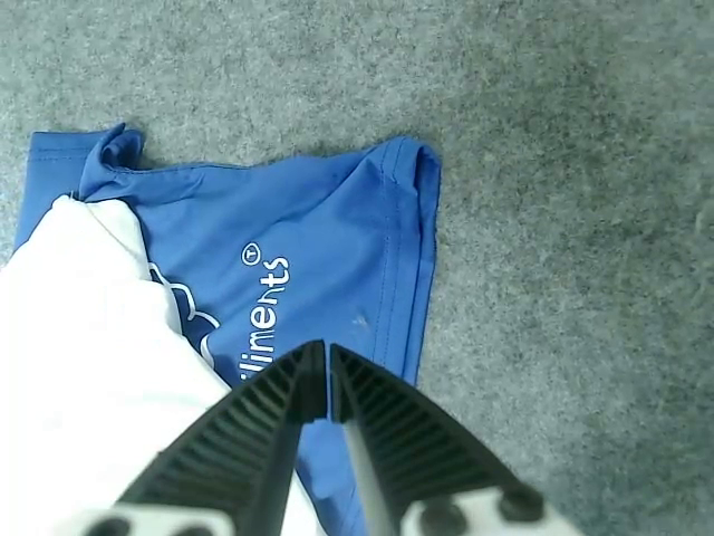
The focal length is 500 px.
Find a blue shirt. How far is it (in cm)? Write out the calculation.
Position in the image: (325, 257)
Opposite edges: (220, 374), (229, 165)
Size in the image = sqrt((229 - 220)^2 + (374 - 165)^2) = 209 px
True size ≈ 11.7 cm
Depth = focal length * true size / size in the image = 500 * 11.7 / 209 = 28.0 cm
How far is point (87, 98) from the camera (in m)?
0.30
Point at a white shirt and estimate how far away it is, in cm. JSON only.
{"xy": [78, 336], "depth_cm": 29.1}
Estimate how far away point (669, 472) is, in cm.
24.7
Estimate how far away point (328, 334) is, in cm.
27.3
